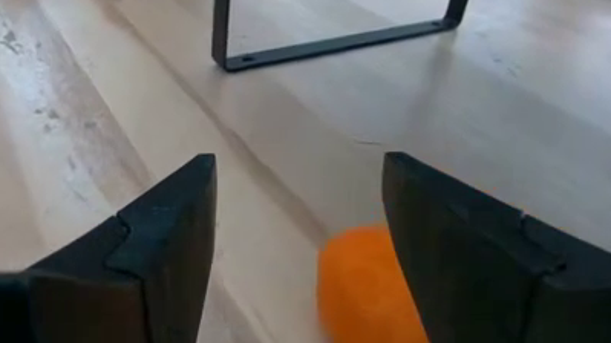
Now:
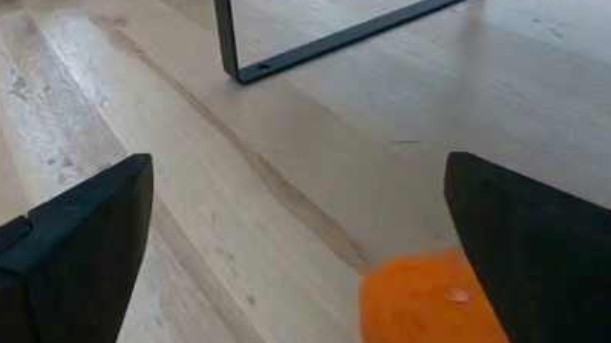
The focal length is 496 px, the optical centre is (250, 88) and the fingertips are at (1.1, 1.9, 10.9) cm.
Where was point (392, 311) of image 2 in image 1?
[349, 266]
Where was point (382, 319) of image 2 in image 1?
[339, 272]
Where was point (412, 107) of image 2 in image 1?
[379, 115]
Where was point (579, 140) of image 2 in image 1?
[519, 162]
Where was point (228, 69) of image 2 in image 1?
[216, 56]
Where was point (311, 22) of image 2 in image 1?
[297, 27]
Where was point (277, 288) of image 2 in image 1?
[242, 246]
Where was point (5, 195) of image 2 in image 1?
out of view
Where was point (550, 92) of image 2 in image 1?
[501, 121]
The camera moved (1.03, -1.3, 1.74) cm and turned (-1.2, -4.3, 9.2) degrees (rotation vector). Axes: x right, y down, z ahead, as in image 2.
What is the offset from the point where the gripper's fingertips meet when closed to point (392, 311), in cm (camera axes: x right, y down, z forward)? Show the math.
Match in image 1: (349, 266)
Lens distortion: small
With the camera's turn undone = (349, 266) rotated by (1.2, 4.3, -9.2) degrees = (414, 237)
Disparity in y = 237 - 311 = -74 px
Pixels from centre = 237 - 88 = 149 px
Depth = (focal length * move down - pixels from centre * move ahead) / disparity = (496 * (-1.3) - 149 * 1.74) / (-74) = (-644.8 - 259.26) / (-74) = -904.06 / (-74) = 12.2 cm
Right of the camera = (x - centre x) * depth / focal length = (392 - 250) * 12.2 / 496 = 3.5 cm
Down from the camera = (y - centre y) * depth / focal length = (311 - 88) * 12.2 / 496 = 5.5 cm
From the fingertips = (right, down, depth) - fingertips = (3.5, 5.5, 12.2) - (1.1, 1.9, 10.9) = (2.4, 3.6, 1.3) cm
Would the fingertips close on that exact spot? no
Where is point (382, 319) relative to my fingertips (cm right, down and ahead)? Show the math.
Match in image 1: (339, 272)
Lens distortion: small
With the camera's turn undone = (339, 272) rotated by (1.2, 4.3, -9.2) degrees = (405, 244)
Disparity in y = 244 - 319 = -75 px
Pixels from centre = 244 - 88 = 156 px
Depth = (focal length * move down - pixels from centre * move ahead) / disparity = (496 * (-1.3) - 156 * 1.74) / (-75) = (-644.8 - 271.44) / (-75) = -916.24 / (-75) = 12.2 cm
Right of the camera = (x - centre x) * depth / focal length = (382 - 250) * 12.2 / 496 = 3.2 cm
Down from the camera = (y - centre y) * depth / focal length = (319 - 88) * 12.2 / 496 = 5.7 cm
From the fingertips = (right, down, depth) - fingertips = (3.2, 5.7, 12.2) - (1.1, 1.9, 10.9) = (2.1, 3.8, 1.3) cm
Would the fingertips close on that exact spot? no
